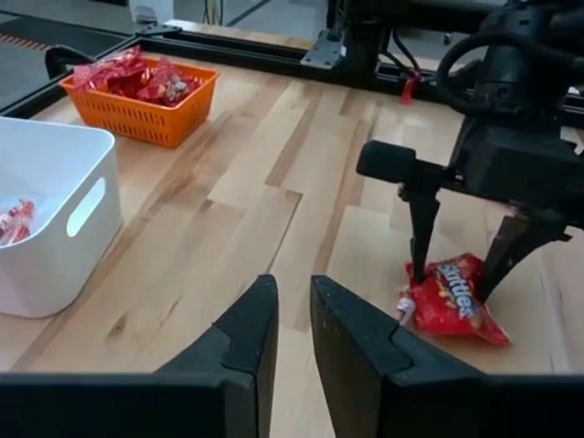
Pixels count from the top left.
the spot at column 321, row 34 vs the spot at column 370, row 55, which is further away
spot at column 321, row 34
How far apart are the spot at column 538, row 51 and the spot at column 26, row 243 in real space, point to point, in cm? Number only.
32.5
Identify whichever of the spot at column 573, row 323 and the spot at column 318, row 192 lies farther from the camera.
spot at column 318, row 192
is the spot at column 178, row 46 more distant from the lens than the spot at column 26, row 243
Yep
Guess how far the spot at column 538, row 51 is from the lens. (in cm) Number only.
24.8
